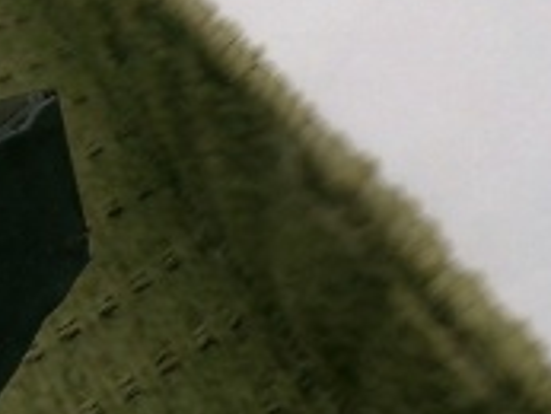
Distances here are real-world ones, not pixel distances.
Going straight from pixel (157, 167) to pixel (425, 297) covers 0.161 m.
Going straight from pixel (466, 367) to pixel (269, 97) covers 0.046 m.
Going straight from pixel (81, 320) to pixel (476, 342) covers 0.152 m.
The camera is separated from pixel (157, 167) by 0.234 m.
